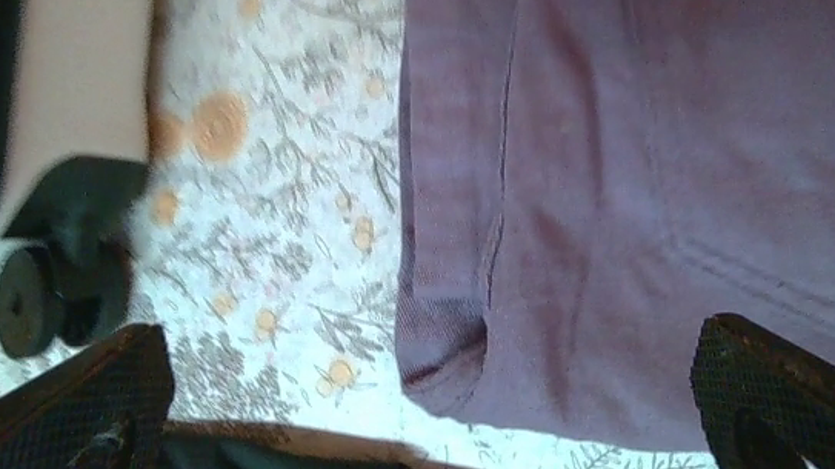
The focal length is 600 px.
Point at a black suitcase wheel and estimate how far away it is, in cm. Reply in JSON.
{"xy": [26, 303], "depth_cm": 29.5}
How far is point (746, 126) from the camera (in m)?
0.187
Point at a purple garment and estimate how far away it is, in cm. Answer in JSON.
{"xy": [655, 69], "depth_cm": 19.7}
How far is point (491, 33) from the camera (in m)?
0.231
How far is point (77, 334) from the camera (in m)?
0.307
